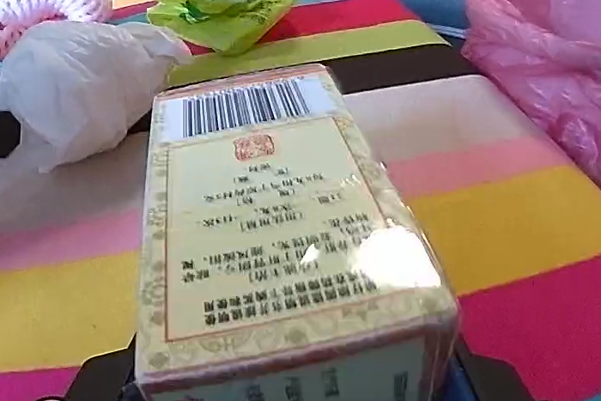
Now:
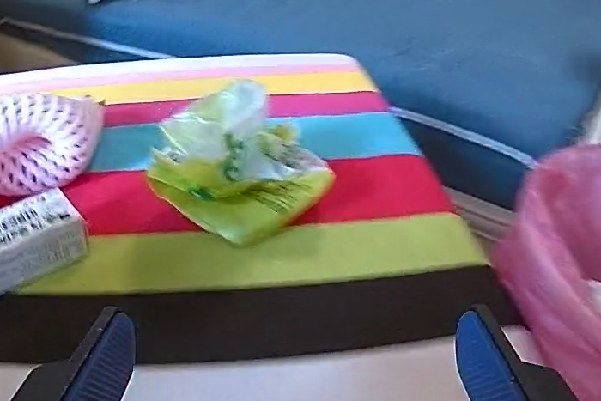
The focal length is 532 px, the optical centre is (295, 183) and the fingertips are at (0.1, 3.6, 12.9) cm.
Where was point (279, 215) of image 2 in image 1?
[259, 23]
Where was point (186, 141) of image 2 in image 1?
out of view
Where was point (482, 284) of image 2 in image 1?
[443, 54]
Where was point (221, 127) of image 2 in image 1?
out of view
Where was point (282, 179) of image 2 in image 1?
out of view
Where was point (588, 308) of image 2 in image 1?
[536, 38]
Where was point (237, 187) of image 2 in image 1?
[220, 5]
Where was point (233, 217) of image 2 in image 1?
[220, 32]
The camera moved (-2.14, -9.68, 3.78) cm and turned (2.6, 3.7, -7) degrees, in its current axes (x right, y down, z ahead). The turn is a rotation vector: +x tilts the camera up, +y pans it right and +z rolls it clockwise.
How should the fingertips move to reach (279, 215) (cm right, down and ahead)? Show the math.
Match in image 1: (259, 23)
Lens distortion: small
With the camera's turn undone = (259, 23) rotated by (-2.6, -3.7, 7) degrees = (243, 43)
Disparity in y = 43 - 215 = -172 px
Pixels from centre = 43 - 183 = -140 px
Depth = (focal length * move down - pixels from centre * move ahead) / disparity = (532 * (-9.68) - (-140) * 3.78) / (-172) = (-5149.76 - (-529.2)) / (-172) = -4620.56 / (-172) = 26.9 cm
Right of the camera = (x - centre x) * depth / focal length = (279 - 295) * 26.9 / 532 = -0.8 cm
Down from the camera = (y - centre y) * depth / focal length = (215 - 183) * 26.9 / 532 = 1.6 cm
Offset = (right, down, depth) - fingertips = (-0.8, 1.6, 26.9) - (0.1, 3.6, 12.9) = (-0.9, -2.0, 14.0) cm
Is that point where the fingertips would close? no
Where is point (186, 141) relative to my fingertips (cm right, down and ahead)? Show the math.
Match in image 1: out of view, so can't triangulate
Depth by eye ~ 25.4 cm
Right of the camera = (x - centre x) * depth / focal length = (186 - 295) * 25.4 / 532 = -5.2 cm
Down from the camera = (y - centre y) * depth / focal length = (141 - 183) * 25.4 / 532 = -2.0 cm
Offset = (right, down, depth) - fingertips = (-5.2, -2.0, 25.4) - (0.1, 3.6, 12.9) = (-5.3, -5.6, 12.5) cm
Is that point where the fingertips would close? no
